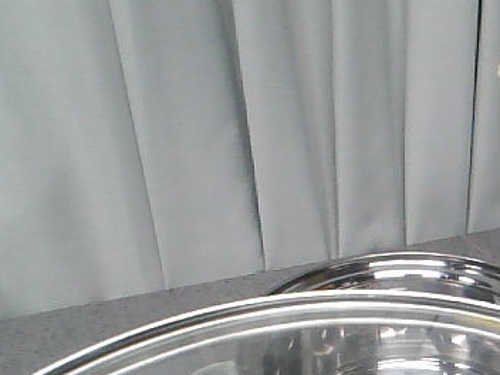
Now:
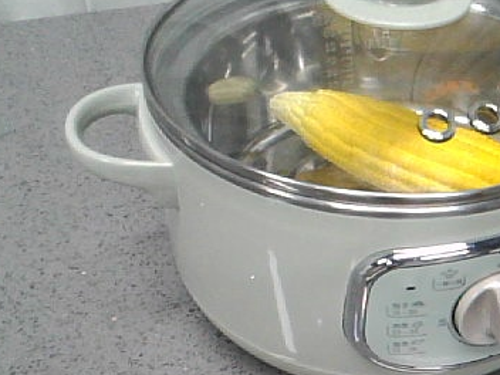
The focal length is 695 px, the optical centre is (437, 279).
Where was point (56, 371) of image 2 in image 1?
out of view
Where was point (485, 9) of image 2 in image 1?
[473, 284]
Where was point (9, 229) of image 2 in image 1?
out of view
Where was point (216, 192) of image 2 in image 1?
out of view
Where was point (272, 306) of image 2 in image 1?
out of view
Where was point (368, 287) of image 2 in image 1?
out of view
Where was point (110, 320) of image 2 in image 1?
out of view
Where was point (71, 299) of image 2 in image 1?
out of view
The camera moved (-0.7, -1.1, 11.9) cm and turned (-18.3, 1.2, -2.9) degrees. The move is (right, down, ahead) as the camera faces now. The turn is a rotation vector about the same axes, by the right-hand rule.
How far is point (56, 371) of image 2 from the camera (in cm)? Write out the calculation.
Match in image 1: out of view, so can't triangulate
Depth ≈ 36.3 cm
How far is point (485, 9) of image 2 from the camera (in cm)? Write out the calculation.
Match in image 1: (473, 284)
Lens distortion: small
With the camera's turn undone = (473, 284) rotated by (18.3, -1.2, 2.9) degrees = (465, 56)
Disparity in y = 56 - 9 = 47 px
Pixels from centre = 56 - 279 = -223 px
Depth = (focal length × move down - pixels from centre × move ahead) / disparity = (695 × (-1.1) - (-223) × 11.9) / 47 = (-764.5 - (-2653.7)) / 47 = 1889.2 / 47 = 40.2 cm
